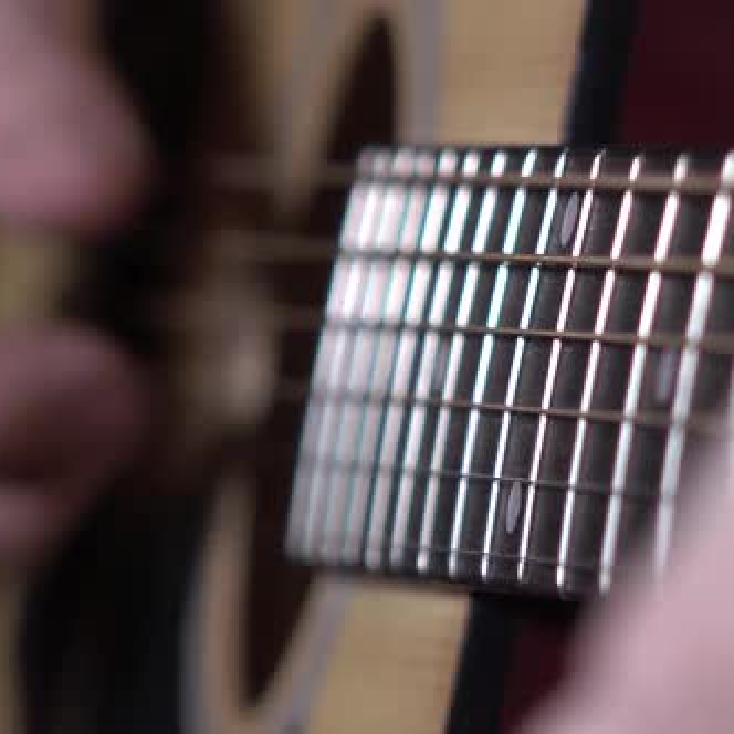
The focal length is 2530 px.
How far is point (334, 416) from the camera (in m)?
0.35
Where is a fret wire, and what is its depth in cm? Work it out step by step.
Location: (591, 372)
Endpoints: (564, 580), (600, 155)
Span in pixels = √((600 - 564)² + (580 - 155)²) = 427 px
True span ≈ 5.0 cm
Depth = focal length × true span / span in pixels = 2530 × 5.0 / 427 = 29.6 cm
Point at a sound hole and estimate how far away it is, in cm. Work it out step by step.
Location: (297, 365)
Endpoints: (250, 697), (376, 21)
Span in pixels = √((376 - 250)² + (697 - 21)²) = 688 px
True span ≈ 10.4 cm
Depth = focal length × true span / span in pixels = 2530 × 10.4 / 688 = 38.2 cm
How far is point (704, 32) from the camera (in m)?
0.37
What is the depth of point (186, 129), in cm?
42.5
